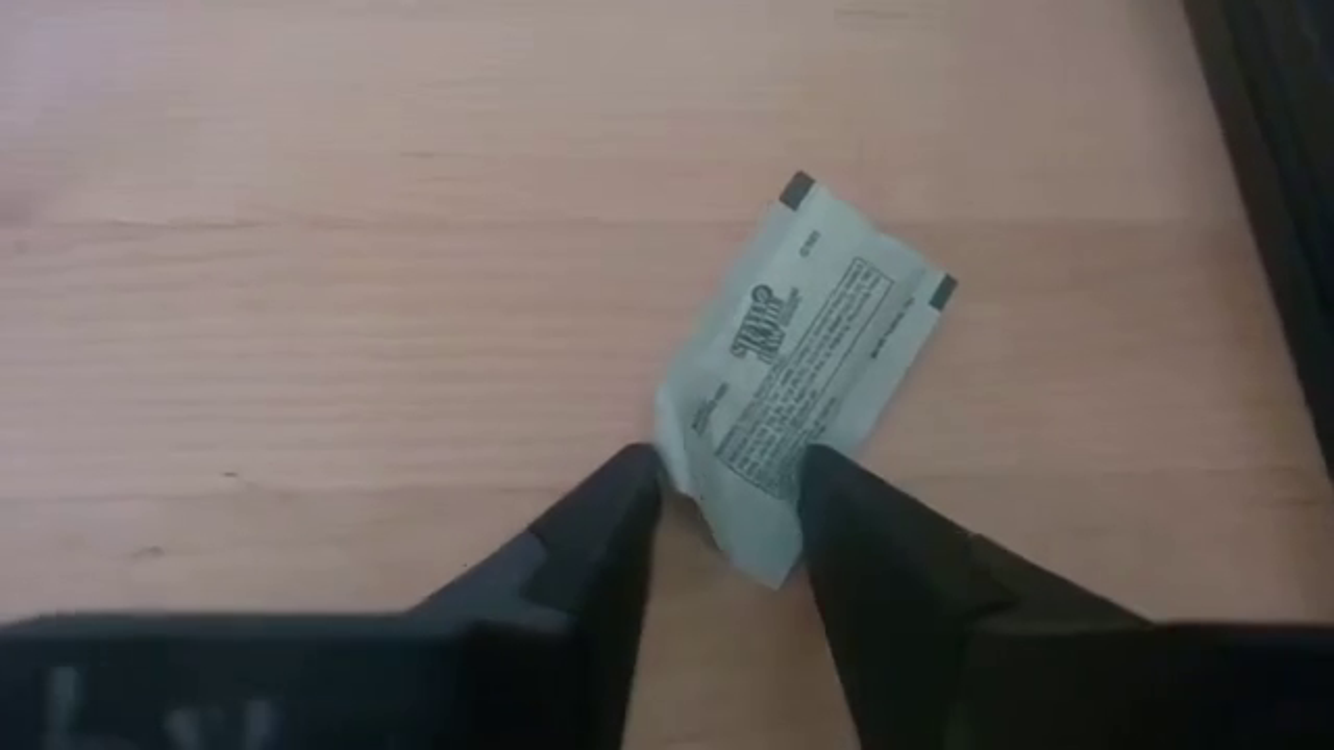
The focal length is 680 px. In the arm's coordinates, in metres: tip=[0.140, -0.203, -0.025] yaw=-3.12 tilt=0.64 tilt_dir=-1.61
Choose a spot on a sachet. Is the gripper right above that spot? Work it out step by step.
Sachet: at (803, 392)
Spot straight below the gripper: (730, 489)
Offset right in the picture ≈ 0.011 m
Offset up in the picture ≈ 0.015 m
Picture right, in the arm's axes = (cos(yaw), sin(yaw)) = (cos(-3.12), sin(-3.12)) = (-1.000, -0.022)
Picture up, in the arm's axes = (-sin(yaw), cos(yaw)) = (0.022, -1.000)
Move = offset right × picture right + offset up × picture up = 0.011 × (-1.000, -0.022) + 0.015 × (0.022, -1.000) = (-0.011, -0.015) m
Target = tip + move = (0.140, -0.203) + (-0.011, -0.015) = (0.129, -0.218) m
Length of the move = √((-0.011)² + (-0.015)²) = 0.019 m
Lined up (within 0.02 m)? 0.019 < 0.02, so yes
